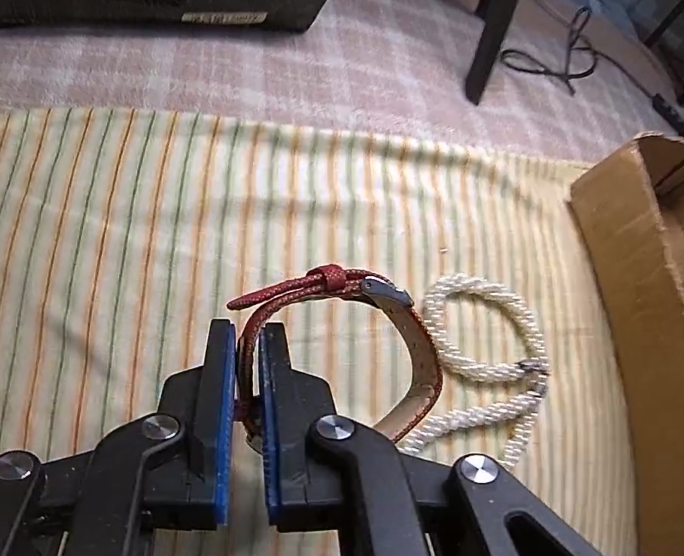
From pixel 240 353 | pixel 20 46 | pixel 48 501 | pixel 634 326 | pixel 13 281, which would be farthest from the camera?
pixel 634 326

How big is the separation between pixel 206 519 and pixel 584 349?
0.770ft

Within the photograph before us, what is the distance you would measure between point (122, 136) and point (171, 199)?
38 millimetres

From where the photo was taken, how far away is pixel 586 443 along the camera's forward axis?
0.220 metres

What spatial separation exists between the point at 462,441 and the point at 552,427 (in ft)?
0.195

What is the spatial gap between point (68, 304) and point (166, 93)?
11.1 cm

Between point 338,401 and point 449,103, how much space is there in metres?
0.193

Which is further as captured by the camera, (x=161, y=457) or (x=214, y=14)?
(x=214, y=14)

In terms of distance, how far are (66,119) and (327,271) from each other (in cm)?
14.0

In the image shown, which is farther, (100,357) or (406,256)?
(406,256)

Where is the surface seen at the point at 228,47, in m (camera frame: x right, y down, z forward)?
(-0.058, -0.124, 0.225)

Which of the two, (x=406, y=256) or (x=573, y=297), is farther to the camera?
(x=573, y=297)

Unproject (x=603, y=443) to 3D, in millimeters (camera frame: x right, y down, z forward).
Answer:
(152, 96, 225)

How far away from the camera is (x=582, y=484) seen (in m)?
0.211

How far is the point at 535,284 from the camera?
24.1 cm

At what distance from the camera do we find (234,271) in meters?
0.181

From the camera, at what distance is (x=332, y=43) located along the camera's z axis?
0.256 metres

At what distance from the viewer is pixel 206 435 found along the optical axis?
0.079 meters

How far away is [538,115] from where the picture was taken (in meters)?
0.310

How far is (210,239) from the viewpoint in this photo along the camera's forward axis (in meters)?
0.181

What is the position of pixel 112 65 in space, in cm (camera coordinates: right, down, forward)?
(-11.1, -10.4, 19.3)

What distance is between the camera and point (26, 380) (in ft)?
0.445

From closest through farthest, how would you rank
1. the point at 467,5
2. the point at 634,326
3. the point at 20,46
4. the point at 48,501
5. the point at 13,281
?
the point at 48,501
the point at 13,281
the point at 20,46
the point at 634,326
the point at 467,5
